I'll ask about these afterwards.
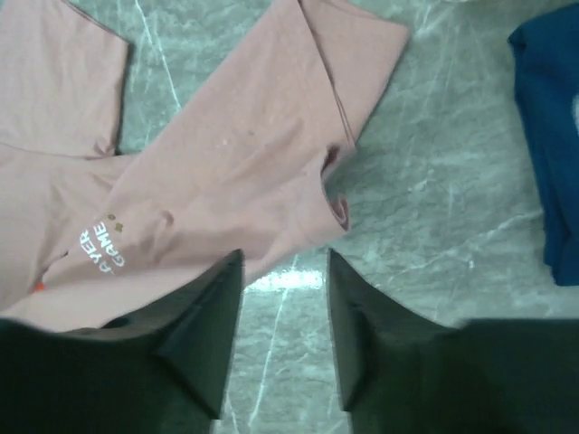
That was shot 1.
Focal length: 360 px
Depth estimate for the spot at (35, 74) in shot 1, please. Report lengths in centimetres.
39.0 cm

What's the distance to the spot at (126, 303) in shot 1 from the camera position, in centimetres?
36.1 cm

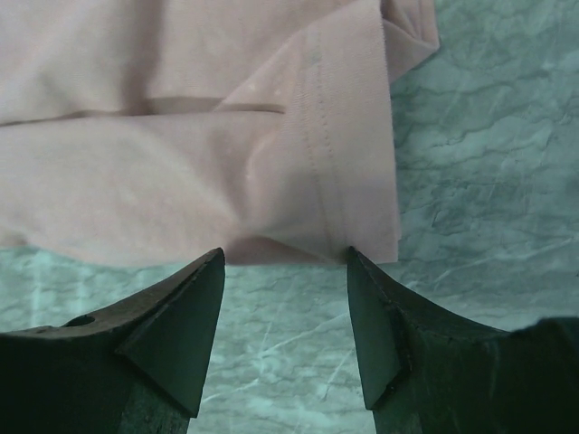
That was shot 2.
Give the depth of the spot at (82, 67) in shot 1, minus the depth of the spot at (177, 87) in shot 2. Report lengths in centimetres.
22.9 cm

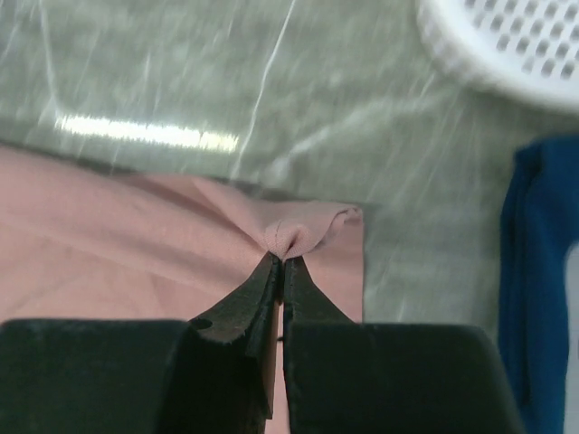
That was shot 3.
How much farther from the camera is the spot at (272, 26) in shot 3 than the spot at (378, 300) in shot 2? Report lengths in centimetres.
12.9 cm

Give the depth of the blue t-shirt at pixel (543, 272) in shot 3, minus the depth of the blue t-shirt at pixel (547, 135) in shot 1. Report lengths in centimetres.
-6.0 cm

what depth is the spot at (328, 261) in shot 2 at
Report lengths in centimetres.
15.9 cm

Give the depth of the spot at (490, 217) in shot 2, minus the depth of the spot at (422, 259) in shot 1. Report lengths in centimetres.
-18.3 cm

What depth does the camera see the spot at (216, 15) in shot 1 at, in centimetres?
33.2 cm

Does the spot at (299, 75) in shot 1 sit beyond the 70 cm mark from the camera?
Nope

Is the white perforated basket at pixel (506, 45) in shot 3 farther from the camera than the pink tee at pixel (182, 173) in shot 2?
Yep

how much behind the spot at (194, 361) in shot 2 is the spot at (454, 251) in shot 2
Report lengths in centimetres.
4.0 cm

